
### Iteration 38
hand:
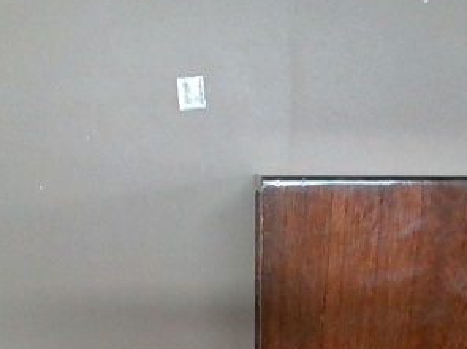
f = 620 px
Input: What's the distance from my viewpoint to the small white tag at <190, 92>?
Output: 57.5 centimetres
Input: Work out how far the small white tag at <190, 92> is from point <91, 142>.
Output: 10.4 centimetres

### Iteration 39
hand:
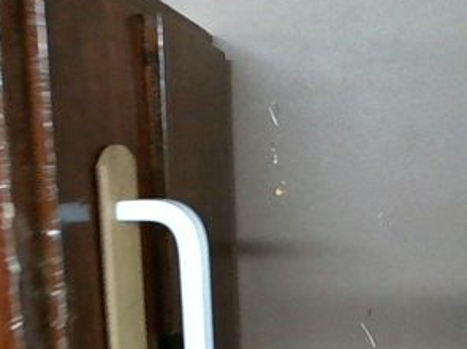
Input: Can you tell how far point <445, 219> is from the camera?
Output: 34.3 centimetres

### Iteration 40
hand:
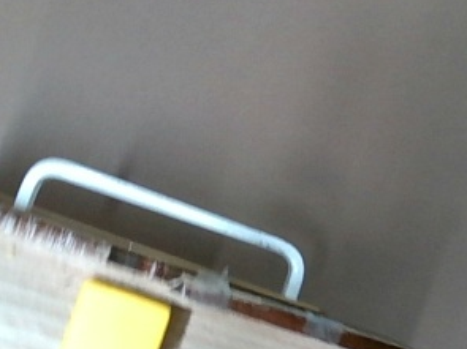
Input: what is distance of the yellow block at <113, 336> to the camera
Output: 32.6 centimetres
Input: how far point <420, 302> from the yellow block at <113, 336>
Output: 27.5 centimetres
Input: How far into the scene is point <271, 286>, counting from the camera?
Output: 48.5 centimetres
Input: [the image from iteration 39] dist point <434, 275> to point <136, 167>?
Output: 19.6 centimetres

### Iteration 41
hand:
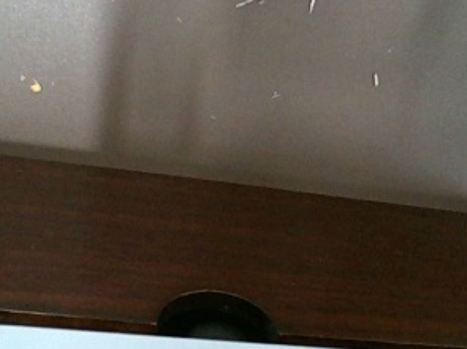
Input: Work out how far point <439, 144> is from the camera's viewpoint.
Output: 30.0 centimetres

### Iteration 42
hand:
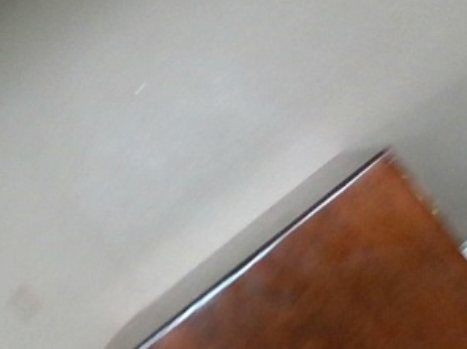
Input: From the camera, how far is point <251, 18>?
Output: 56.0 centimetres
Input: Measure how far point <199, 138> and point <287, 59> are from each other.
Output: 10.5 centimetres
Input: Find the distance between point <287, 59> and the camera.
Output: 55.9 centimetres
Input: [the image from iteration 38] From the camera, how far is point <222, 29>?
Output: 57.5 centimetres
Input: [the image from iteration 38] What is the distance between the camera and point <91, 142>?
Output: 57.6 centimetres
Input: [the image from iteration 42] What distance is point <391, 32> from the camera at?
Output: 55.6 centimetres
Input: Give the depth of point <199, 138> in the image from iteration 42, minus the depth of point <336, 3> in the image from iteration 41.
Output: 29.8 centimetres
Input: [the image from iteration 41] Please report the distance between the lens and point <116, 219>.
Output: 24.0 centimetres
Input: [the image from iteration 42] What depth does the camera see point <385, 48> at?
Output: 55.6 centimetres
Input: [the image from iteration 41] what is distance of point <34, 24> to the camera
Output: 25.6 centimetres
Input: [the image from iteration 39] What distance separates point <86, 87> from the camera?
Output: 20.7 centimetres
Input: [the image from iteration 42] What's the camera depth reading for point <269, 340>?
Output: 35.3 centimetres
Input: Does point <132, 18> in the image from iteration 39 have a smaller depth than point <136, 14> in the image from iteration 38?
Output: yes
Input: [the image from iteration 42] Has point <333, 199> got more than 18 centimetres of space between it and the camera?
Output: yes
